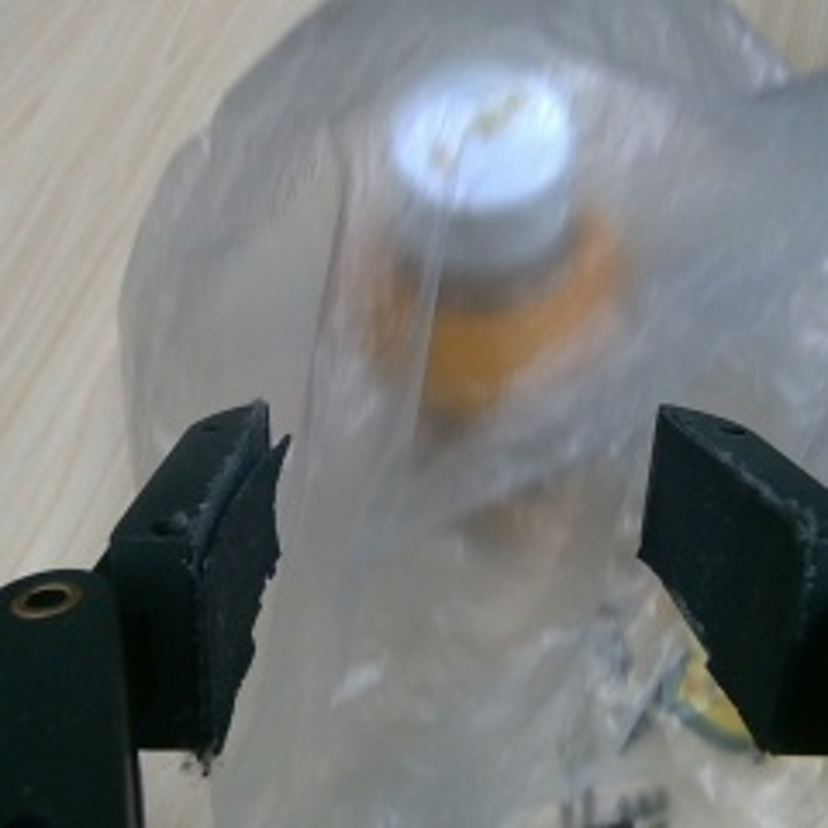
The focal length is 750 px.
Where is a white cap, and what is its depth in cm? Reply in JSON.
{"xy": [481, 122], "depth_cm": 11.8}
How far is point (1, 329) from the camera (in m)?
0.321
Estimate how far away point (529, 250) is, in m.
0.130
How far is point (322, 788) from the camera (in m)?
0.221
